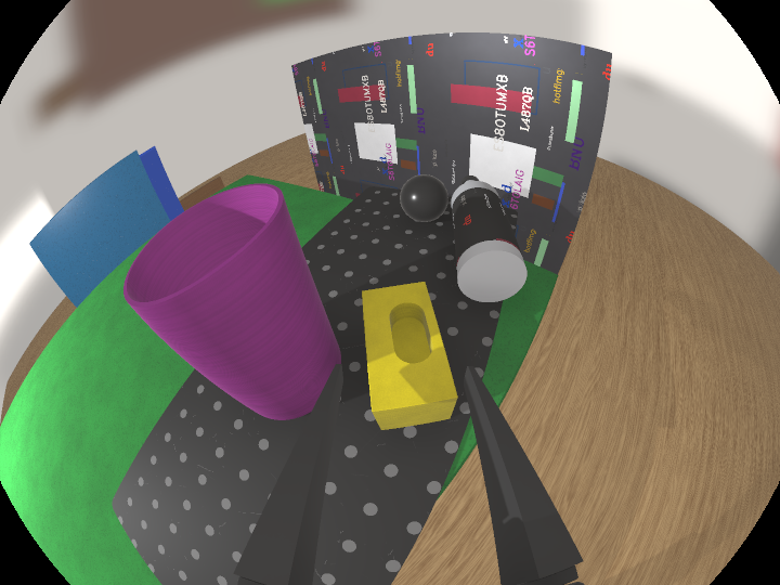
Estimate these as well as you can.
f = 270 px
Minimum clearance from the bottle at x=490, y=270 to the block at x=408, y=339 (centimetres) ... 3.6 centimeters
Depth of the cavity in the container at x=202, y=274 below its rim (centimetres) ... 14.2 centimeters
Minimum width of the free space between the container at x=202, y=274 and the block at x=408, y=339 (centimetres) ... 2.7 centimeters
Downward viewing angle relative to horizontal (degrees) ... 47 degrees
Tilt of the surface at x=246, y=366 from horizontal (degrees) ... 89 degrees
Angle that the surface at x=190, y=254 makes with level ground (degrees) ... 90 degrees
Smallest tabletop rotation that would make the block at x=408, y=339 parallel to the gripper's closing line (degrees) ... 82 degrees
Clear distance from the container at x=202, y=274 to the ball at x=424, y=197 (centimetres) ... 18.3 centimeters
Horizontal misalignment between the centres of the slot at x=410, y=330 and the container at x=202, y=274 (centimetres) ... 11.5 centimeters
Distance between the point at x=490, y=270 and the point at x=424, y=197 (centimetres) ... 14.3 centimeters
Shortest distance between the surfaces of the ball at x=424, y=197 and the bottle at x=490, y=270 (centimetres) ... 0.5 centimeters
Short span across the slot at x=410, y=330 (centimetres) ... 2.7 centimeters
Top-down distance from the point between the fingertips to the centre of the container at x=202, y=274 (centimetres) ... 11.8 centimeters
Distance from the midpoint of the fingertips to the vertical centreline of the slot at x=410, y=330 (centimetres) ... 4.3 centimeters
